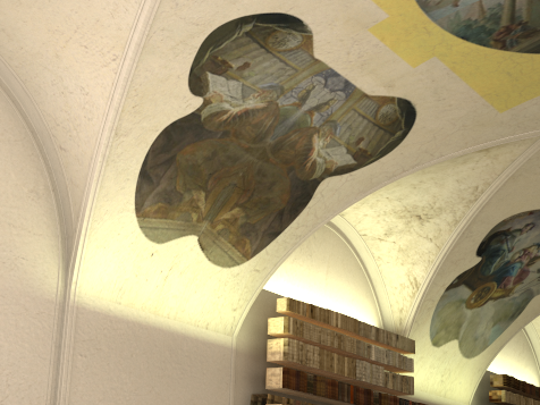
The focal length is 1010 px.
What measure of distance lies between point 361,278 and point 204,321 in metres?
4.66

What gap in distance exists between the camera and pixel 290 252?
1406cm

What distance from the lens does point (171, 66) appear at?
10.7 m

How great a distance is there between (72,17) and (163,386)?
4.72 metres

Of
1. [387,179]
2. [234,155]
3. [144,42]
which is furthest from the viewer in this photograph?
[387,179]

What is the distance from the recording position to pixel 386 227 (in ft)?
54.6

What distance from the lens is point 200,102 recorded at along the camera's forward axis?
11.3 meters

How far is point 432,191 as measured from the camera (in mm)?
15829

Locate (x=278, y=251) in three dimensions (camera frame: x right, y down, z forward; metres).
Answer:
(0.11, 0.67, 13.85)

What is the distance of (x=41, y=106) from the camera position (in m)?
11.0

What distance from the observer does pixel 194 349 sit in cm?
1293

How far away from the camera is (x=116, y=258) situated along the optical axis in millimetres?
11689

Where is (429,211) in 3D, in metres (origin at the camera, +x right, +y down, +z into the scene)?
(2.54, 0.15, 16.22)

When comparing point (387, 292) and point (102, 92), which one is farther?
point (387, 292)

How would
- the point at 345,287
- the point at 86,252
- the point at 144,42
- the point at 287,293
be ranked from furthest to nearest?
the point at 345,287, the point at 287,293, the point at 86,252, the point at 144,42

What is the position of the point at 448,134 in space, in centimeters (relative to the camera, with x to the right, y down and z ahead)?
(243, -93, 1387)

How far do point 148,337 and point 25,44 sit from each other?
3.87 meters

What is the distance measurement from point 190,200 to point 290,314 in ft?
9.34

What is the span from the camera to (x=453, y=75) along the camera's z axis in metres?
12.6

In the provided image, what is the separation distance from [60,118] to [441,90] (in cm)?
487

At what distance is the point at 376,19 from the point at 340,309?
640 cm

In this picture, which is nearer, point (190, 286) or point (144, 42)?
point (144, 42)

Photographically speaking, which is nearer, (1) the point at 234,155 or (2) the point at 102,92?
(2) the point at 102,92
